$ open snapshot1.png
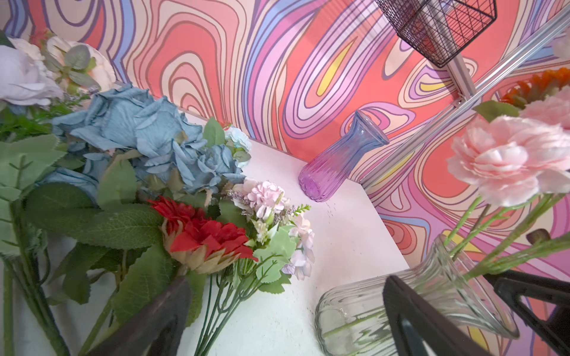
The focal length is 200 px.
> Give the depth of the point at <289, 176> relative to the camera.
Approx. 53.8 centimeters.
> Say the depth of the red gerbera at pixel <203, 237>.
Approx. 14.9 centimeters.
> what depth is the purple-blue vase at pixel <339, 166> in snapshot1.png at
Approx. 47.4 centimeters.
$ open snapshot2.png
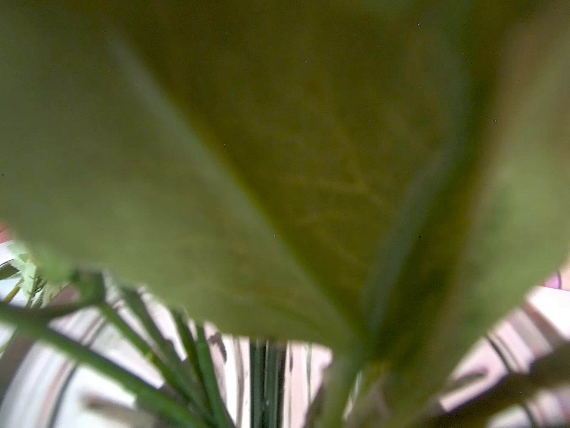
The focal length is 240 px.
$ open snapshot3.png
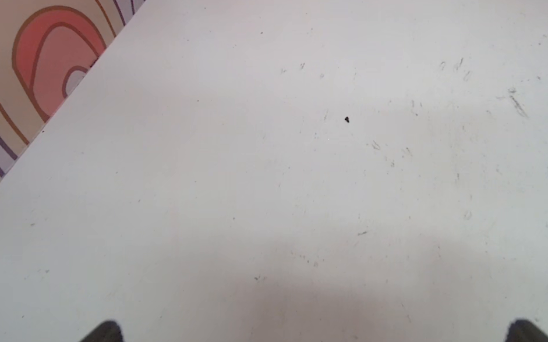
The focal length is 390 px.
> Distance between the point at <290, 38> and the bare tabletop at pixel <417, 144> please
Approx. 13.4 centimeters.
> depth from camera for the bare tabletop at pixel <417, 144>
Approx. 21.3 centimeters.
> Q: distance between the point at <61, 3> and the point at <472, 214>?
Approx. 37.2 centimeters.
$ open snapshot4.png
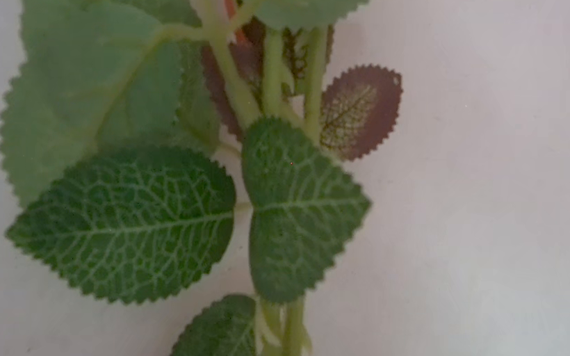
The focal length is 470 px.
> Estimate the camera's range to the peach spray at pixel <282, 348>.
Approx. 8.6 centimeters.
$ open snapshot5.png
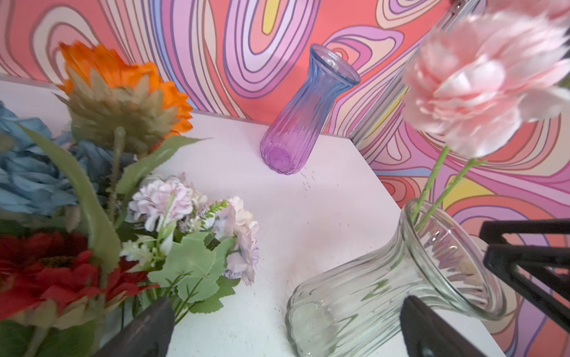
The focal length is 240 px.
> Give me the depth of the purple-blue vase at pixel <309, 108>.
Approx. 41.9 centimeters.
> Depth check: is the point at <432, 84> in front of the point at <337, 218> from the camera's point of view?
Yep.
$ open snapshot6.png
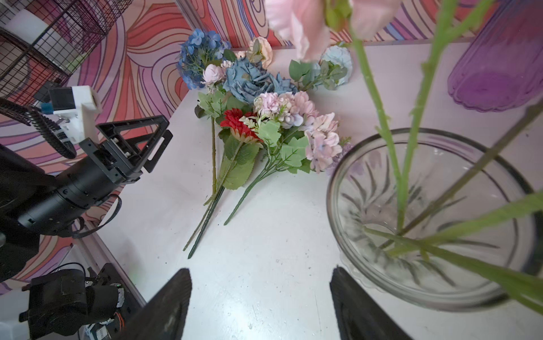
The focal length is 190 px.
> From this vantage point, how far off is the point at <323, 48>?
Approx. 10.6 centimeters.
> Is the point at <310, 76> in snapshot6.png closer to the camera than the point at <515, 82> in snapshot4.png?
Nope.
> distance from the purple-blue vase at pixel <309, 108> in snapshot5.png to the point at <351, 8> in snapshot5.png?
Approx. 26.8 centimeters.
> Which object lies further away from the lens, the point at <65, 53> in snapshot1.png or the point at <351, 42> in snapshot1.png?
The point at <351, 42> in snapshot1.png.
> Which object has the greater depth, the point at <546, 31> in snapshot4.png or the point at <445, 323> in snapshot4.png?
The point at <546, 31> in snapshot4.png.
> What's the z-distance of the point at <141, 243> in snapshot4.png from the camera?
Approx. 7.9 centimeters.
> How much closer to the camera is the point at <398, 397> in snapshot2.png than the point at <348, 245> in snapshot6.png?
5.2 centimeters.
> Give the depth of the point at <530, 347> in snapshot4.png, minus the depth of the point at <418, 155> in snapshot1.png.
-60.1 centimeters.
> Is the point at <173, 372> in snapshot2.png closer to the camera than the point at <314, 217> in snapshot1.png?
Yep.
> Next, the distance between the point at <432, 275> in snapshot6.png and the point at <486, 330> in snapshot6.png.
Approx. 22.4 centimeters.
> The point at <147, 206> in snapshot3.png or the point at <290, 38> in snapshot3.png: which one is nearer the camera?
The point at <147, 206> in snapshot3.png.
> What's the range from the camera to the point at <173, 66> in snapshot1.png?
Approx. 41.0 centimeters.
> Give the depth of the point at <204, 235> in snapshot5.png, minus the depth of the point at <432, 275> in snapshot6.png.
8.2 centimeters.
